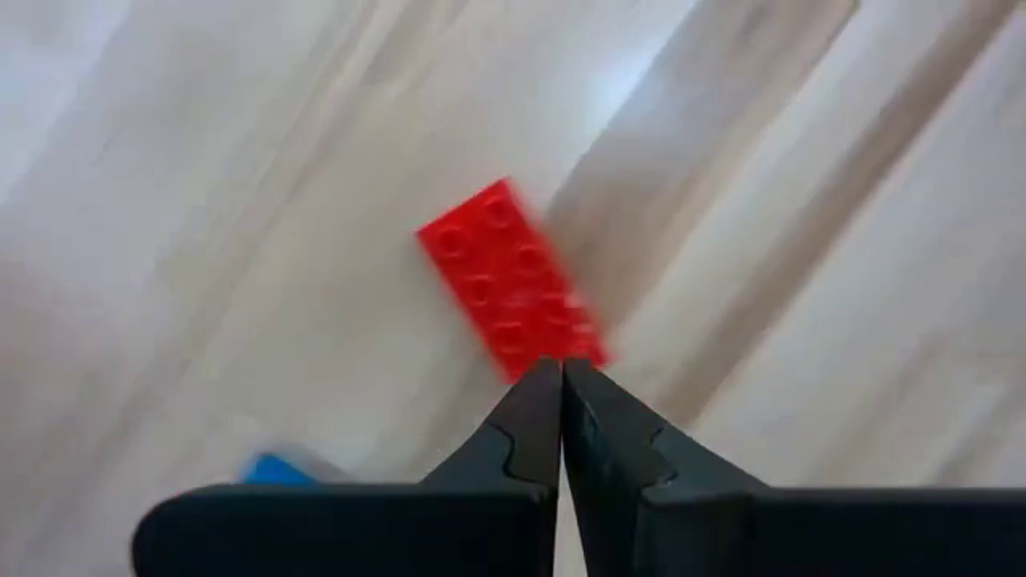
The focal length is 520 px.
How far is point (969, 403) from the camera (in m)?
0.196
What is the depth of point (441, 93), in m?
0.164
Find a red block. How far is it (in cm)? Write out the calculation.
Location: (512, 289)
Opposite edges: (470, 322), (560, 266)
Span in pixels = √((560 - 470)² + (322 - 266)²) = 106 px
Actual span ≈ 3.3 cm
Distance = focal length · actual span / span in pixels = 520 · 3.3 / 106 = 16.2 cm
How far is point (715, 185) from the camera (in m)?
0.176
